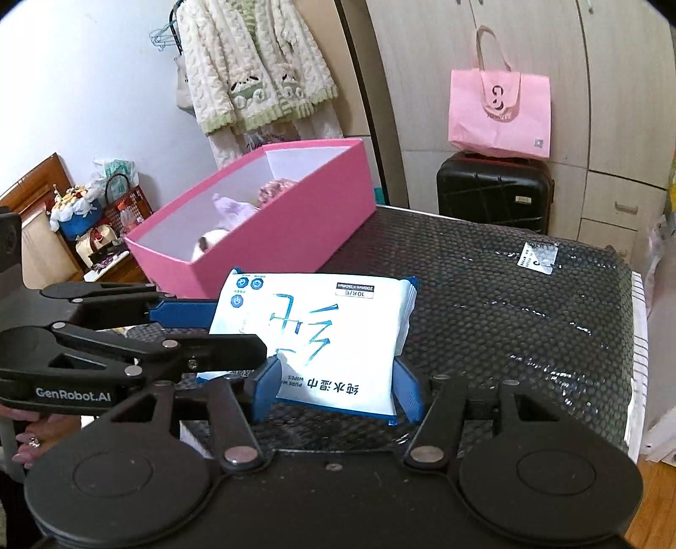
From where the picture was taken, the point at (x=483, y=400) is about eight centimetres away.
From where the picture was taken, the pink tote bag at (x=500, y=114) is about seventy centimetres away.
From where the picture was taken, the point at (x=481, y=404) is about eight centimetres away.
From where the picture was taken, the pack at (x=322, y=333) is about fifteen centimetres away.
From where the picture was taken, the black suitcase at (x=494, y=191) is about seventy-eight centimetres away.
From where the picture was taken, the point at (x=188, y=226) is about forty-three centimetres away.
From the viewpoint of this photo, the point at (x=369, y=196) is forty-three centimetres away.
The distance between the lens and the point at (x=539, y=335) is twenty-three centimetres.
